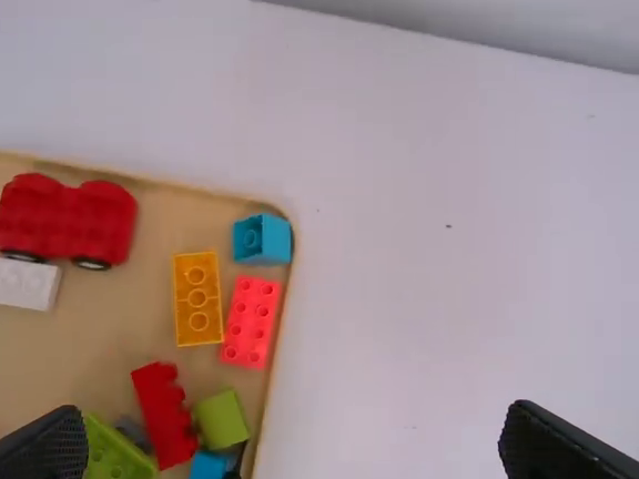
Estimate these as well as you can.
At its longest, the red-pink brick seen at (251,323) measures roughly 65 millimetres.
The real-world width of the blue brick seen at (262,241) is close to 45 millimetres.
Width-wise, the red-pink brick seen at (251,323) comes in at 34 millimetres.
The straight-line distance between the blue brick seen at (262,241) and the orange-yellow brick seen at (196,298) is 61 millimetres.
